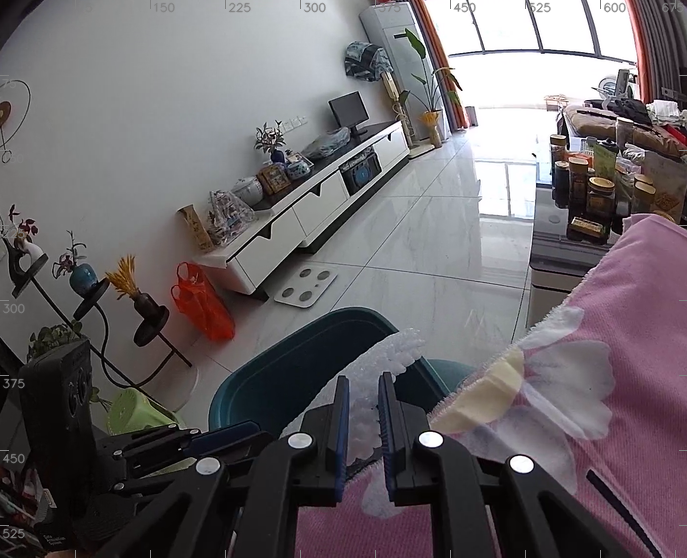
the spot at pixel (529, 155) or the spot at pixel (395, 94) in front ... the spot at pixel (529, 155)
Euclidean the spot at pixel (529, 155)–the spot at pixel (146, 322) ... 9.8 feet
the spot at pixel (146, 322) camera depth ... 4.0 feet
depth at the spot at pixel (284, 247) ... 5.4 feet
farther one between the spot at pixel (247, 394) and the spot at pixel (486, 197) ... the spot at pixel (486, 197)
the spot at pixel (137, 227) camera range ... 4.2 feet
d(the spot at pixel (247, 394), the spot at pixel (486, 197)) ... 6.1 feet
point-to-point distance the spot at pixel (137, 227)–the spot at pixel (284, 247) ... 2.7 feet
